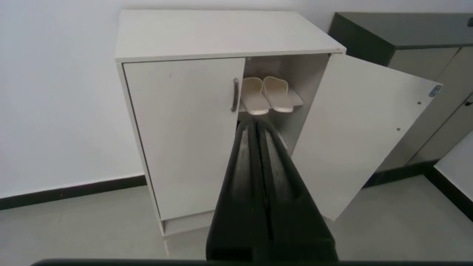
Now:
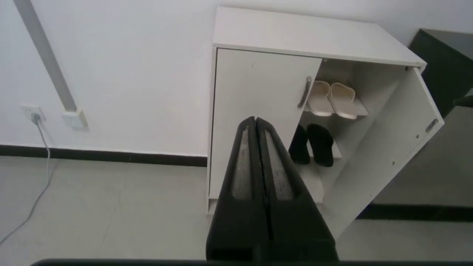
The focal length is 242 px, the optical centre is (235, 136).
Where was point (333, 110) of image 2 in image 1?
[270, 105]
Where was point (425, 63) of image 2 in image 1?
[345, 49]
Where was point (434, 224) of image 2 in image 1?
[378, 188]
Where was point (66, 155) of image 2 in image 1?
out of view
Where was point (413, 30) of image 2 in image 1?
[330, 14]
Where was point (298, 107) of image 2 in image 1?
[232, 111]
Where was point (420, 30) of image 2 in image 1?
[336, 14]
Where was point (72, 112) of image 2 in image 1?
out of view
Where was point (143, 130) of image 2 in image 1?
[68, 161]
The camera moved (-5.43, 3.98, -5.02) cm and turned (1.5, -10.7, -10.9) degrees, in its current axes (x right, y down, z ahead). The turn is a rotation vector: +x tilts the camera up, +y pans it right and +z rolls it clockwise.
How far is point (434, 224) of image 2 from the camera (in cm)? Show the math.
Match in image 1: (378, 188)
Lens distortion: small
With the camera's turn undone = (378, 188) rotated by (-1.5, 10.7, 10.9) degrees = (433, 237)
Shift in y = 237 - 224 = 13 px
Pixels from centre = 237 - 136 = 101 px
Depth = (focal length × move down - pixels from centre × move ahead) / shift = (242 × 3.98 - 101 × (-5.02)) / 13 = (963.16 - (-507.02)) / 13 = 1470.18 / 13 = 113.1 cm
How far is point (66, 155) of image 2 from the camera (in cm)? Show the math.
Match in image 1: out of view, so can't triangulate
Estimated depth ≈ 110.9 cm
